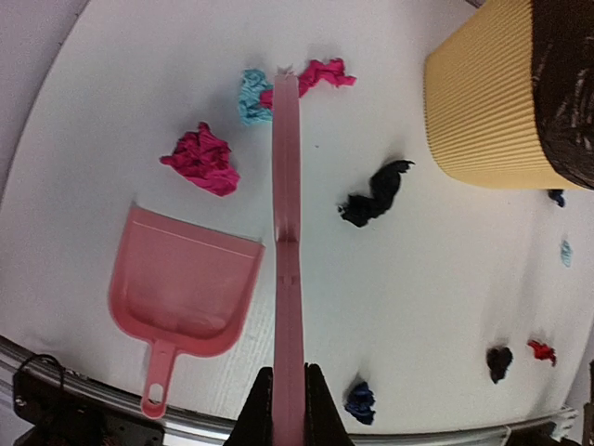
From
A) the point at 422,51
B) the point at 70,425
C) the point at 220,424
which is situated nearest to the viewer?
the point at 70,425

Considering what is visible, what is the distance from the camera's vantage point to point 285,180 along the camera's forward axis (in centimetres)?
11.2

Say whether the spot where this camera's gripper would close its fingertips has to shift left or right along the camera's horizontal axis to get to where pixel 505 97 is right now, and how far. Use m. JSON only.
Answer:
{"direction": "right", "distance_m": 0.198}

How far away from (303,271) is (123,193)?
0.208 metres

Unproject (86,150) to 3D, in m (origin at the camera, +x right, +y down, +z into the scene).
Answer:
(-0.219, -0.072, 0.291)

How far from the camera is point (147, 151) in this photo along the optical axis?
1.000 feet

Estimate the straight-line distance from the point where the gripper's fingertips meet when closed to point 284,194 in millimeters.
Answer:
64

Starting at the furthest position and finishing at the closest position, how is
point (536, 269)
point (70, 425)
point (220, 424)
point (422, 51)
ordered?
point (536, 269)
point (422, 51)
point (220, 424)
point (70, 425)

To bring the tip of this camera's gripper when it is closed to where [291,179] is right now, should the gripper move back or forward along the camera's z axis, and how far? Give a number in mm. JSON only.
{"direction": "forward", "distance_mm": 20}

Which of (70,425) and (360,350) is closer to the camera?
(70,425)

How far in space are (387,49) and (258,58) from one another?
17.2cm

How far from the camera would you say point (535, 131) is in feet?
0.665

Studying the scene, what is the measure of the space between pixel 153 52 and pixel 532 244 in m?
0.612

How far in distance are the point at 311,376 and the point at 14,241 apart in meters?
0.374

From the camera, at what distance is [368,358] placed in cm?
35.0

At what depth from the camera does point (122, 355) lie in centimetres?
29.4

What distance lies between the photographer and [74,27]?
0.284 metres

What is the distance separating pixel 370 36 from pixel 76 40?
37.5 centimetres

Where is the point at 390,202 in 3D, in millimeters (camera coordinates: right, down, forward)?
(115, -18, 345)

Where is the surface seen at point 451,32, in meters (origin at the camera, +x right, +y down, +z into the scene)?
(0.254, -0.289, 0.389)

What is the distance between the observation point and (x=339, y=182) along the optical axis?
0.345 metres

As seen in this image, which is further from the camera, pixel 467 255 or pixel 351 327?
pixel 467 255

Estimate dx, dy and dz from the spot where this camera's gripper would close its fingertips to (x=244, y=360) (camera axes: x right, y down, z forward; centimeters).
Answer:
(-4.8, 10.3, 22.8)

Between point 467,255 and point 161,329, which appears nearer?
point 161,329

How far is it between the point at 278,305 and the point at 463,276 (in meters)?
0.377

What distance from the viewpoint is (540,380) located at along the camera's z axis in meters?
0.427

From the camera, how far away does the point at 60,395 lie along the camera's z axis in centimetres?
26.2
